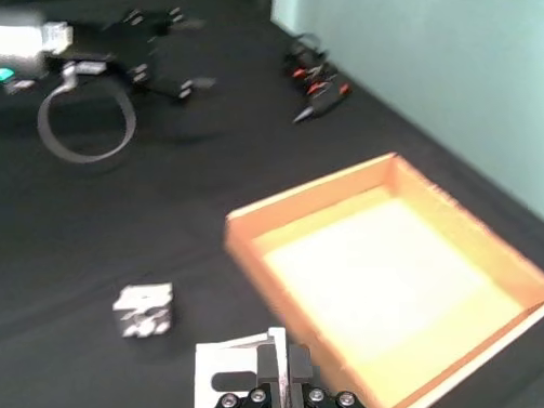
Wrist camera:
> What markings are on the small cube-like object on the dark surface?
Irregular dark and light patches
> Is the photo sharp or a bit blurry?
The photo is a bit blurry, with soft edges and little fine detail.
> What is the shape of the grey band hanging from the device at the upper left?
A rounded loop
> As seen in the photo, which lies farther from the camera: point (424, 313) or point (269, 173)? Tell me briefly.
Point (269, 173) is more distant.
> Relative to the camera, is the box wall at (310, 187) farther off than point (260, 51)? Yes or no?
no
